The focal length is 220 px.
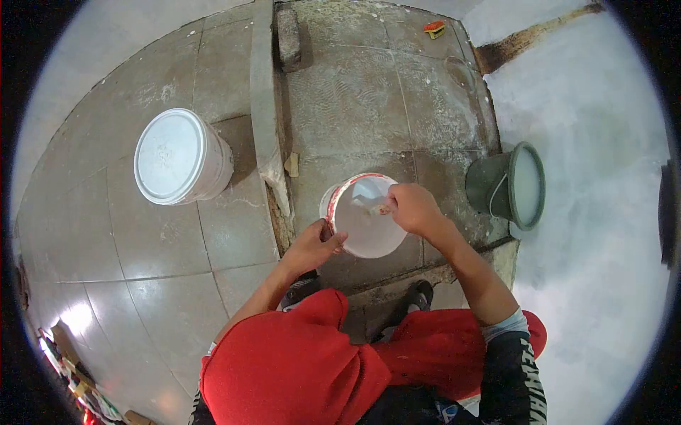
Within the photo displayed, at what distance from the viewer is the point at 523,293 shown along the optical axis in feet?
2.243

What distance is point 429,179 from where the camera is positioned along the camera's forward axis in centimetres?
68.2

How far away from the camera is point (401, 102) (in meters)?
0.639

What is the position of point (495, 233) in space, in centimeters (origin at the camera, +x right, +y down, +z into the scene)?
(66.0, 8.2, 77.8)

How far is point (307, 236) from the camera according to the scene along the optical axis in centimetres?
39.6

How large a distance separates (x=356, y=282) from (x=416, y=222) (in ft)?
1.171

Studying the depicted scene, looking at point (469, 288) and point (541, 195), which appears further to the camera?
point (541, 195)

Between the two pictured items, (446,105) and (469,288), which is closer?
(469,288)

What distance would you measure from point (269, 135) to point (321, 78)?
0.880 ft

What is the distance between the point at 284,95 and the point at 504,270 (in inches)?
42.02

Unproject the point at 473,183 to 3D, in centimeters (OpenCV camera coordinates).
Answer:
(50.2, -12.3, 73.0)

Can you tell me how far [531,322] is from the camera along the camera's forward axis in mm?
276

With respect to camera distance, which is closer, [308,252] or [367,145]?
[308,252]

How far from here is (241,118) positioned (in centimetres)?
48.9

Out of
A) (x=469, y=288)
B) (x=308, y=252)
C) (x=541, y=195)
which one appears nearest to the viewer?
(x=469, y=288)

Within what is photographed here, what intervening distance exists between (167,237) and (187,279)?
0.133m

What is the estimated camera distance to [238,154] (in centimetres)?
49.6

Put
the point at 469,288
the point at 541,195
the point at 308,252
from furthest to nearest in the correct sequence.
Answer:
the point at 541,195 > the point at 308,252 > the point at 469,288

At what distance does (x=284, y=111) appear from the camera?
1.803 feet

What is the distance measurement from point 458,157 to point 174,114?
0.849 metres

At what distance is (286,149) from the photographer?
1.850ft

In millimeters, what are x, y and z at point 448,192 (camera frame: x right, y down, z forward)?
(366, -78, 704)

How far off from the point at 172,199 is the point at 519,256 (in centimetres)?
118.7
